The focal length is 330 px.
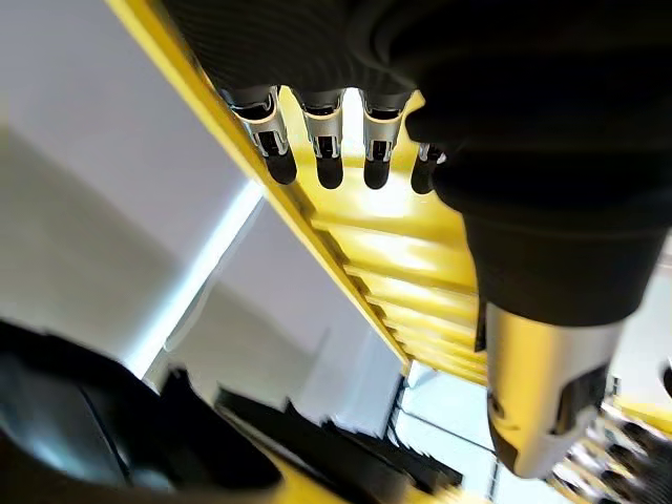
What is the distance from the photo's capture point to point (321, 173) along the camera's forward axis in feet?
0.645

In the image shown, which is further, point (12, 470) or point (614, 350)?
point (12, 470)

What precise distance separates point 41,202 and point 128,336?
0.367 meters

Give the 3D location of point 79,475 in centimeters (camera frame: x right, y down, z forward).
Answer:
(-12.3, 9.5, 15.2)

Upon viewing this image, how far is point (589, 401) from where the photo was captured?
0.073 metres

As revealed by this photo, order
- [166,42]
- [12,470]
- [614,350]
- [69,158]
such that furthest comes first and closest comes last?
[69,158], [166,42], [12,470], [614,350]

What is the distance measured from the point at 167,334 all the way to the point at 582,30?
1.063 metres

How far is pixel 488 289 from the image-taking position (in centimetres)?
6.9

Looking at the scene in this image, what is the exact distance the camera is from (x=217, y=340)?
1.075m

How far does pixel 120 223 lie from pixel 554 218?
0.937 metres

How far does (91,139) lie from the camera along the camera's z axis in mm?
715

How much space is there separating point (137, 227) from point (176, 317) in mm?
277

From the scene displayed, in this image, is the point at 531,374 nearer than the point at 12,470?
Yes

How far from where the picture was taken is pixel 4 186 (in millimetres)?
621

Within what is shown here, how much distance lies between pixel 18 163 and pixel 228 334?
67.5cm

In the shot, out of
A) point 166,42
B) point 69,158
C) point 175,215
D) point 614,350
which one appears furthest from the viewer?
point 175,215

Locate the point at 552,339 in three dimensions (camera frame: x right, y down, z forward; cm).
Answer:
(4.1, 1.3, 6.5)

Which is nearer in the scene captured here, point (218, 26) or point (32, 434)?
point (218, 26)

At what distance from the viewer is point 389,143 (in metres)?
0.167

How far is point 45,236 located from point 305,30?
2.868 feet

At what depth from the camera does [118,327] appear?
0.834 m

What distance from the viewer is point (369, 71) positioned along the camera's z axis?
69mm

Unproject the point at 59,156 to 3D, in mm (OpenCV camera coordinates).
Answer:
(-585, -235, 677)
